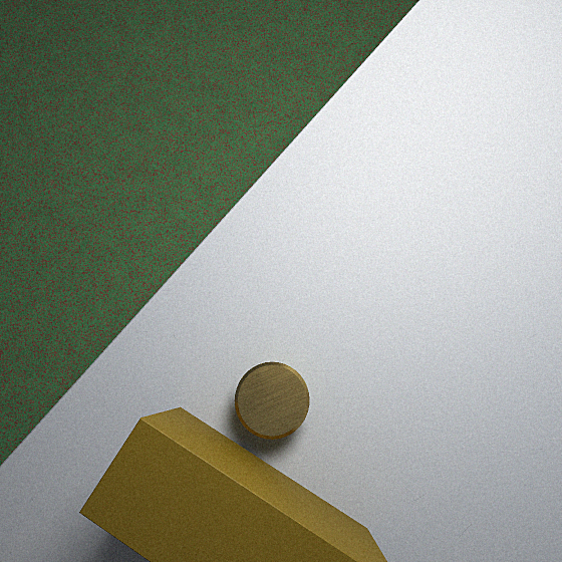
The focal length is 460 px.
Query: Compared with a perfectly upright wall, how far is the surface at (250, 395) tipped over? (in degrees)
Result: 90
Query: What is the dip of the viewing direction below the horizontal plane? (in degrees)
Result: 78
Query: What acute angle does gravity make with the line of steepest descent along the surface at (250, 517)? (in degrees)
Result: 90
